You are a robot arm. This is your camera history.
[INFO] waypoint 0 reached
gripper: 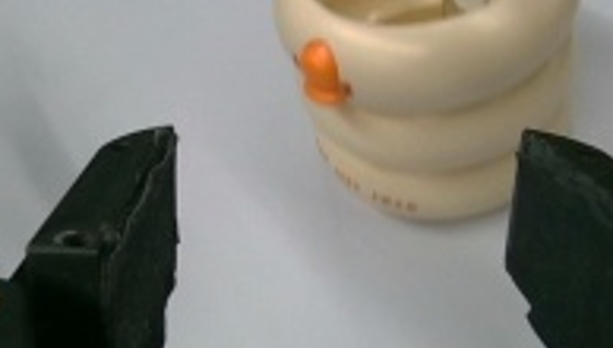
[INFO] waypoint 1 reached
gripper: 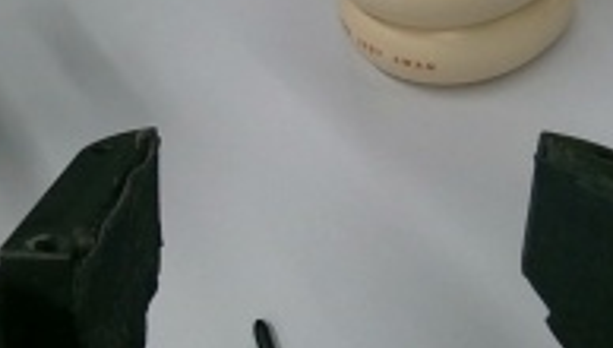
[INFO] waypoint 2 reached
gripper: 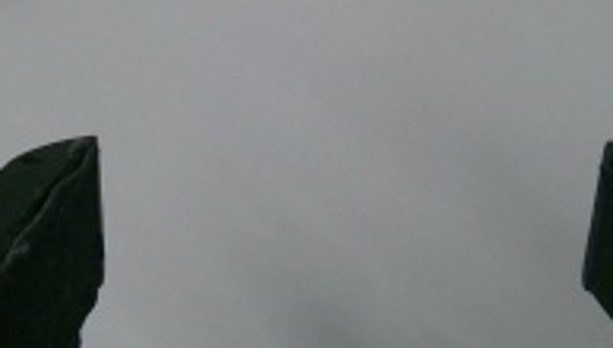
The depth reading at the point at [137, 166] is 21.2 centimetres.
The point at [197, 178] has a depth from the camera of 20.5 centimetres.
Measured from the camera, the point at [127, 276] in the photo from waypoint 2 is 19.1 centimetres away.
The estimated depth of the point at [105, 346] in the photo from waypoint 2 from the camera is 18.0 centimetres.
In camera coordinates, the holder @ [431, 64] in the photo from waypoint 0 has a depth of 20.6 centimetres.
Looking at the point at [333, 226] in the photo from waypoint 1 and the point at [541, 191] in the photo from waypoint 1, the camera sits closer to the point at [541, 191] in the photo from waypoint 1.
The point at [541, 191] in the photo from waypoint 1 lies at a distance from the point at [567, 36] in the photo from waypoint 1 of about 22.3 centimetres.
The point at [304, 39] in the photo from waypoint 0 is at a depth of 22.2 centimetres.
